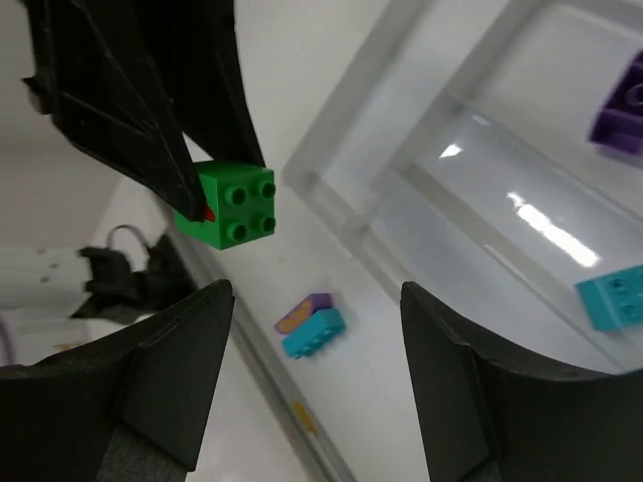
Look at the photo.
If the aim is to nudge the cyan lego at (613, 297) so it ends up nearer the green lego at (229, 206), should the gripper contact the cyan lego at (613, 297) on its right or left side from the camera's perspective?
Answer:
right
Suppose someone nudged the purple lego at (623, 105) farther from the gripper. In the camera's view, would it shift left or right?
Answer:
right
Splitting the picture with one vertical line so the green lego at (229, 206) and the cyan lego at (613, 297) land on different sides, which side gets the cyan lego at (613, 297): right or left?
Answer:
right
